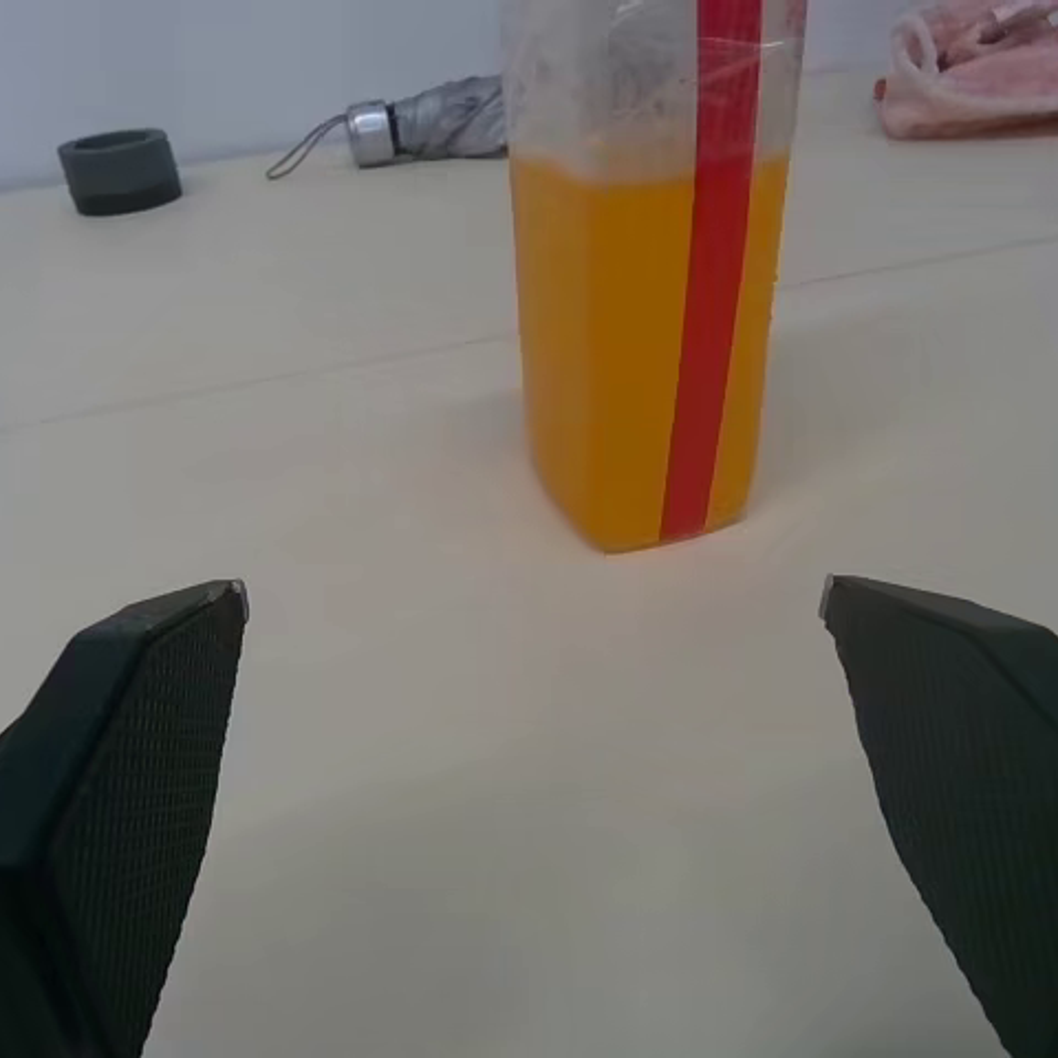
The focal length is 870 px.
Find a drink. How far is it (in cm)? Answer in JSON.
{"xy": [642, 351], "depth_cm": 17.3}
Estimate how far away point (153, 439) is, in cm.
26.1
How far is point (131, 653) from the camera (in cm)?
7.3
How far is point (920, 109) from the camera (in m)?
0.45
